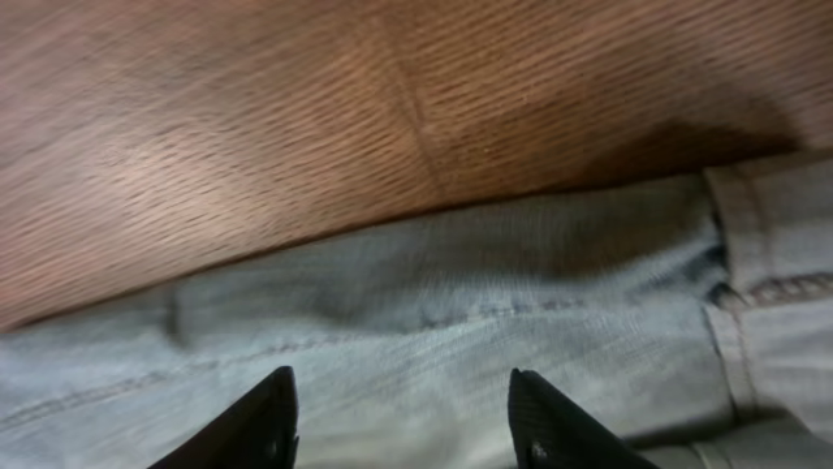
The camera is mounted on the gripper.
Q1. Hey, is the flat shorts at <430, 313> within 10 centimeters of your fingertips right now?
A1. Yes

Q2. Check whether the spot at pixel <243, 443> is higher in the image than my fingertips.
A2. No

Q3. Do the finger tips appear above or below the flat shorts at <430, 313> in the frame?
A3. Below

